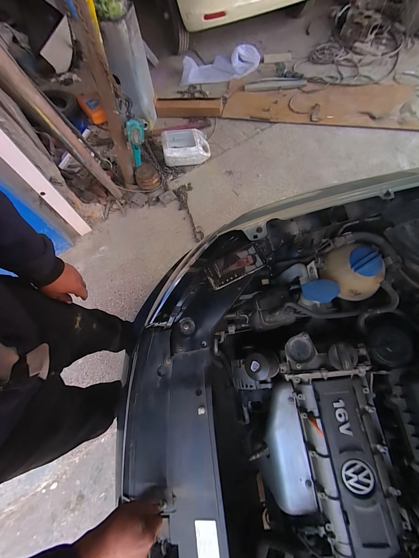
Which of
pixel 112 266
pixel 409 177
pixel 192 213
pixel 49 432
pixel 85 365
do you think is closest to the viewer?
pixel 49 432

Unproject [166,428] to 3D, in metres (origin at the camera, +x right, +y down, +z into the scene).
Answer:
(-0.103, 0.360, 0.553)

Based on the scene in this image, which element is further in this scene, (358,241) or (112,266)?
(112,266)

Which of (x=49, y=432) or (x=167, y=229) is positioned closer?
(x=49, y=432)

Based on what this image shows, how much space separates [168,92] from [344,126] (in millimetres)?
1570

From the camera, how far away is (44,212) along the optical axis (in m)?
1.303

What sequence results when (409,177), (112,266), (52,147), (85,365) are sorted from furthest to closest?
1. (52,147)
2. (112,266)
3. (85,365)
4. (409,177)

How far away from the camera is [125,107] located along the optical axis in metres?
1.242

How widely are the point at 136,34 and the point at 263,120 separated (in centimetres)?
103.0

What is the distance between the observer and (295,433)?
0.633 meters

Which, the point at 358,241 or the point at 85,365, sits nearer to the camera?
the point at 358,241

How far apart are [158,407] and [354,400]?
0.470 meters

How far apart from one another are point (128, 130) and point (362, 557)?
75.23 inches

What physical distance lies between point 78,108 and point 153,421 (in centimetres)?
245.2

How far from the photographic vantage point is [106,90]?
117.8 centimetres

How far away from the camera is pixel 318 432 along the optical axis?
21.85 inches

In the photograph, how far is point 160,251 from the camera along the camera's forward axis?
1.466m

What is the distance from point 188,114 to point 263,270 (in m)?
1.925

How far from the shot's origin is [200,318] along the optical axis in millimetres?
621

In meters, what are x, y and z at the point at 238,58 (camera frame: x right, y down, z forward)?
(0.265, -1.994, 2.069)

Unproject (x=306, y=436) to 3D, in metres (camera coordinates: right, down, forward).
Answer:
(0.250, 0.408, 0.594)

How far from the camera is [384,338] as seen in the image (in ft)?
1.803

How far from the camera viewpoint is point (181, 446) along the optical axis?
53.2cm
